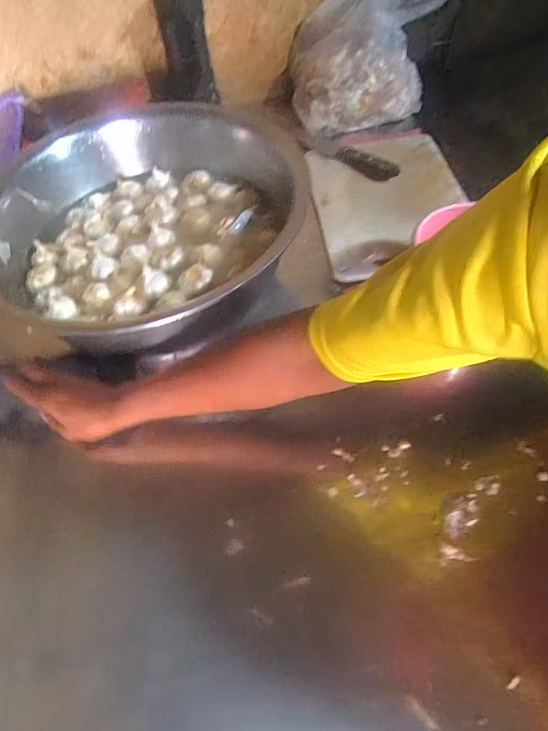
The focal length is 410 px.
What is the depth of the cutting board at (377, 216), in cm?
70.2
